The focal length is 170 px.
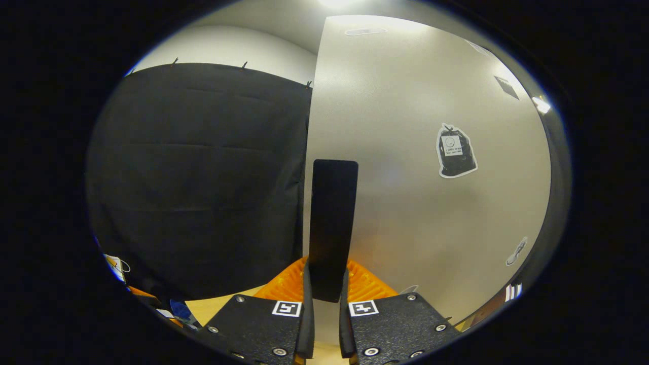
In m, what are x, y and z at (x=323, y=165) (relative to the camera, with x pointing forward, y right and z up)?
(0.114, -0.001, 0.017)

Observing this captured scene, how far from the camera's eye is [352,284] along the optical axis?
0.309 ft

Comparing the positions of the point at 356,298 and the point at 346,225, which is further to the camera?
the point at 346,225

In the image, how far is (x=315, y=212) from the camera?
0.386 ft

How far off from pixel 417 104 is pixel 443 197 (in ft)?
0.329

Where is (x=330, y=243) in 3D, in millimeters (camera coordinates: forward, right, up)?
(115, 4, -49)

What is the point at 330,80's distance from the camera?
160mm

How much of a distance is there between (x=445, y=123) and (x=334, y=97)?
0.122 meters

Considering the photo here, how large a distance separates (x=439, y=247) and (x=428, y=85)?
0.180 meters

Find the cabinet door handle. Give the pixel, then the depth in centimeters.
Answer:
(331, 223), 11.4 centimeters

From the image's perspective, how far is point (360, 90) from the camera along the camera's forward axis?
142 millimetres

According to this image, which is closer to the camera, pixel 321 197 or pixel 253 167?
pixel 321 197

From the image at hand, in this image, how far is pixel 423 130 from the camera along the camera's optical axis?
0.383 feet

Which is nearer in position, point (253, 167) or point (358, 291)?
point (358, 291)

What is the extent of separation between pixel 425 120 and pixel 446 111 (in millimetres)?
29

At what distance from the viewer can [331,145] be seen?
0.522 ft

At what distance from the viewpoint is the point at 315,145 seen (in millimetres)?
168

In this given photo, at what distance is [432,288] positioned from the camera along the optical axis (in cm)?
11.0
